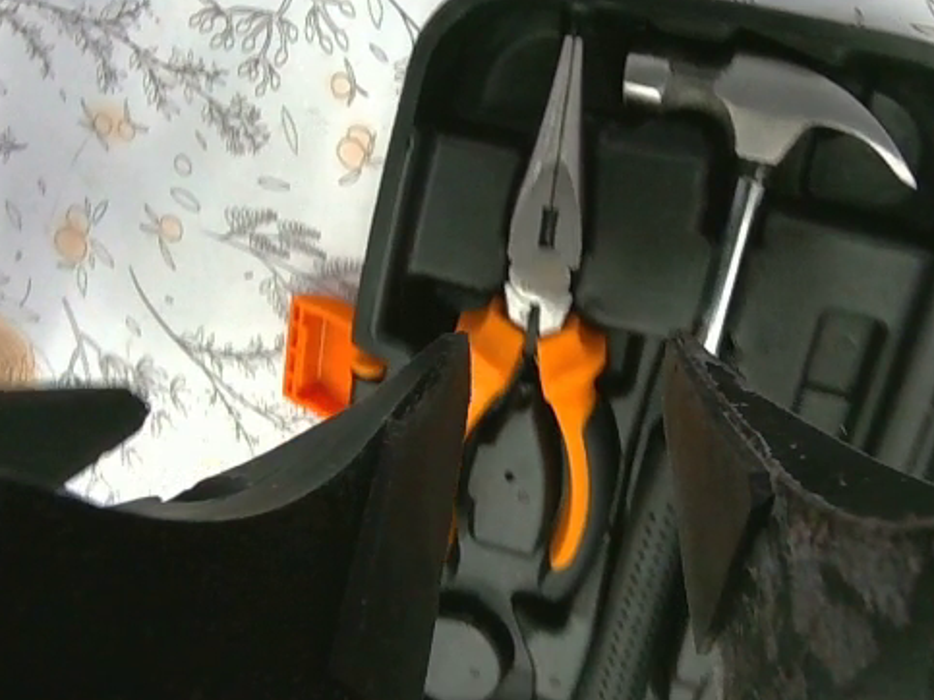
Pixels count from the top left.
After rotating the picture half a turn, is the small orange latch at (321, 370) on the right or left of the pliers at (528, 321)?
Answer: right
If the image's left-right axis were kept as is, which side of the small orange latch at (321, 370) would the hammer at (768, 99) be on: left or right?
Answer: right
If the hammer at (768, 99) slid into the pliers at (528, 321), which way would the pliers at (528, 321) get knocked from the camera's view, left or right?
Answer: left
